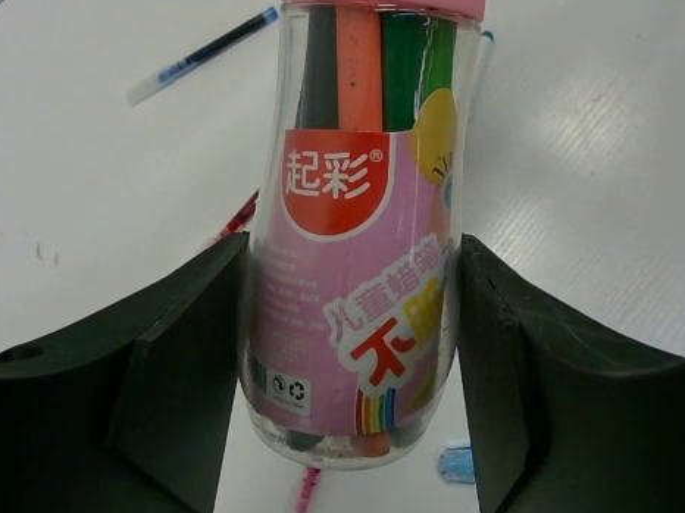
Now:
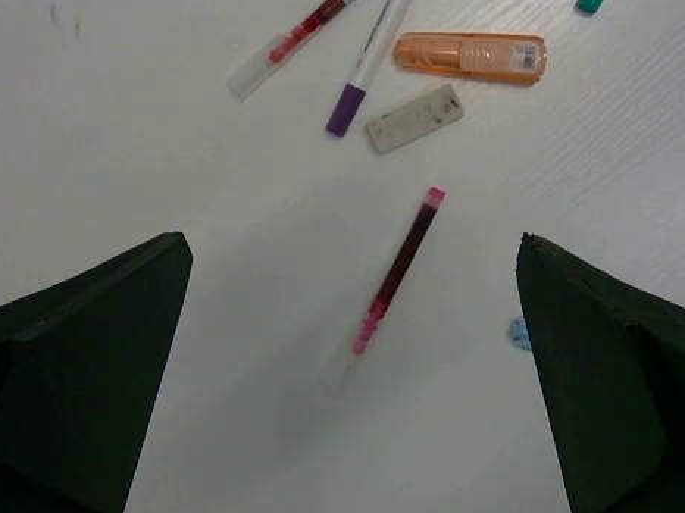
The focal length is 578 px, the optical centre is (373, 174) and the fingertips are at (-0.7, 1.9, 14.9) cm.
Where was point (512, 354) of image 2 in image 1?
[443, 490]
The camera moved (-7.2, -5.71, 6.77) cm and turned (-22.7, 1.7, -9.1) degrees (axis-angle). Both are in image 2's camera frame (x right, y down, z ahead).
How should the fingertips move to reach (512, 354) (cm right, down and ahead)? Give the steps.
Match in image 1: (443, 490)
Lens distortion: small
Corrected for the turn = (443, 490) rotated by (22.7, -1.7, 9.1) degrees = (390, 240)
Shift in x = 390 - 512 = -122 px
Pixels from centre = 390 - 373 = 17 px
Depth = (focal length * move right - pixels from centre * move ahead) / shift = (578 * (-7.2) - 17 * 6.77) / (-122) = (-4161.6 - 115.09) / (-122) = -4276.69 / (-122) = 35.1 cm
Right of the camera ~ 8.5 cm
Down from the camera ~ 11.1 cm
From the fingertips = (right, down, depth) - fingertips = (8.5, 11.1, 35.1) - (-0.7, 1.9, 14.9) = (9.2, 9.2, 20.2) cm
Would the fingertips close on that exact spot? no
